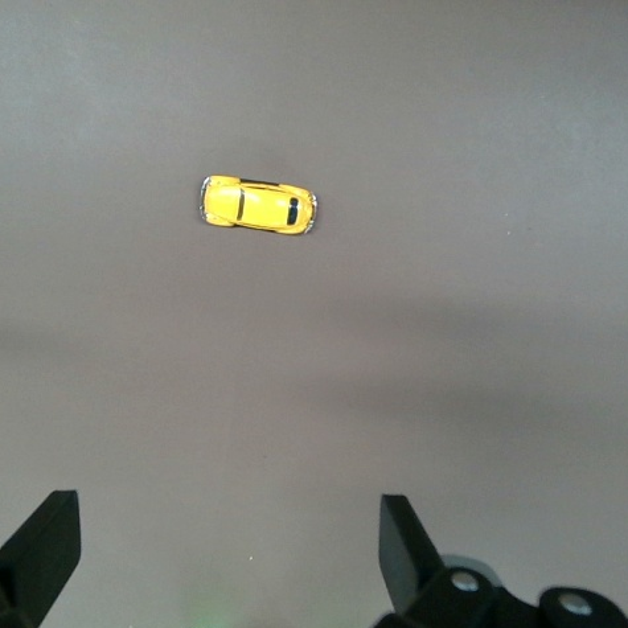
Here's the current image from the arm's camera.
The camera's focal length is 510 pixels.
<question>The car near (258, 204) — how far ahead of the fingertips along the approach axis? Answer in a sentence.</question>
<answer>I'd say 33.4 cm.</answer>
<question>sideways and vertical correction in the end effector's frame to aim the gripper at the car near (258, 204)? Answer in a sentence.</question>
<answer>The gripper should go 0.5 cm to the right and 13.0 cm up.</answer>
